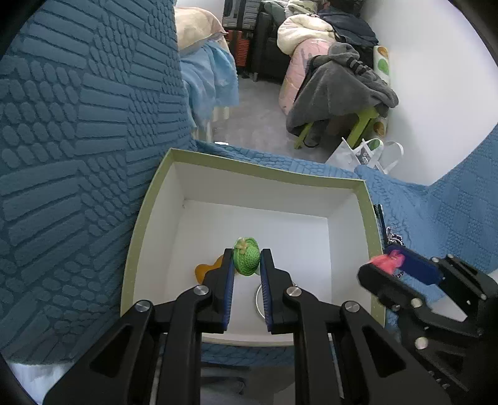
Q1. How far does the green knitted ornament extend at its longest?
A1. 0.9 inches

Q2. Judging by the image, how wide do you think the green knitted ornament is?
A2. 0.6 inches

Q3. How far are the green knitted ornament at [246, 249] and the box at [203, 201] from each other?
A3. 7.4 inches

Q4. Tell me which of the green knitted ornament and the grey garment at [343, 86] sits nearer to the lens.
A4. the green knitted ornament

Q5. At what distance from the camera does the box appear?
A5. 11.2 inches

